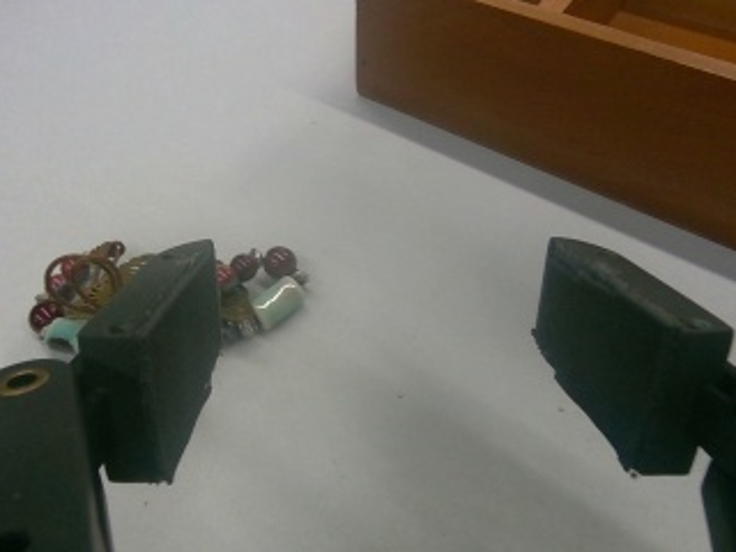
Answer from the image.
Depth to the spot at column 86, row 422, please. Use a full sentence. Seen from the camera, the spot at column 86, row 422 lies at a depth of 2.4 inches.
At what distance from the camera does the spot at column 562, row 484 appear? Use a full sentence. In camera coordinates, the spot at column 562, row 484 has a depth of 4.8 inches.
Checking: how far is the spot at column 548, row 164 from my camera right now? Use a full sentence. The spot at column 548, row 164 appears at a camera distance of 7.0 inches.
Which lies at a shorter distance from the camera: the spot at column 583, row 297 or the spot at column 327, row 157? Use a full sentence. Between the spot at column 327, row 157 and the spot at column 583, row 297, the nearer to the camera turns out to be the spot at column 583, row 297.
If I'm looking through this camera, how far away is the spot at column 656, row 325? Use a full sentence. Measured from the camera, the spot at column 656, row 325 is 2.9 inches away.
